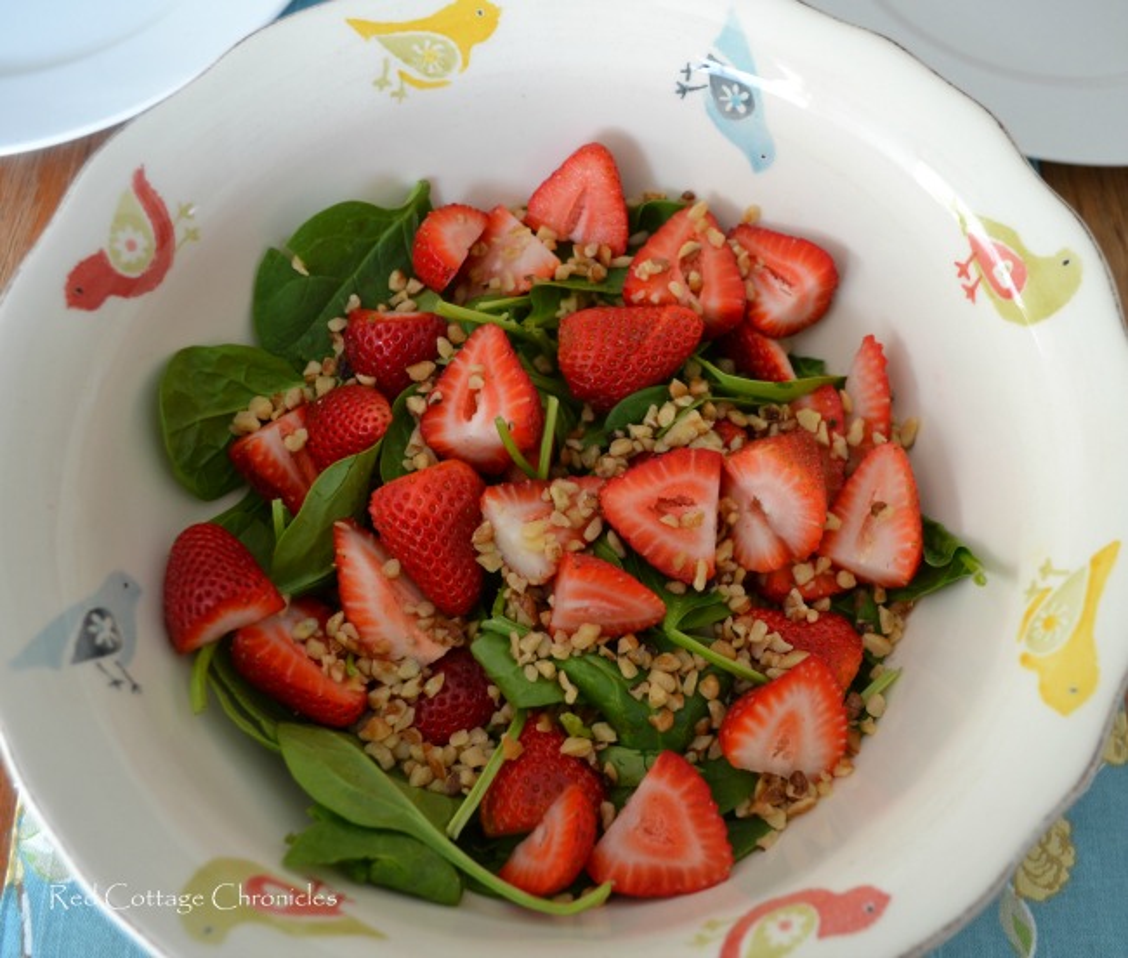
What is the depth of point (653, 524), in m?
0.370
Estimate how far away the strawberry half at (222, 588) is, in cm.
35.7
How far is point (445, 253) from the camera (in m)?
0.406
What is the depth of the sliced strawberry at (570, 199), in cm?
41.2
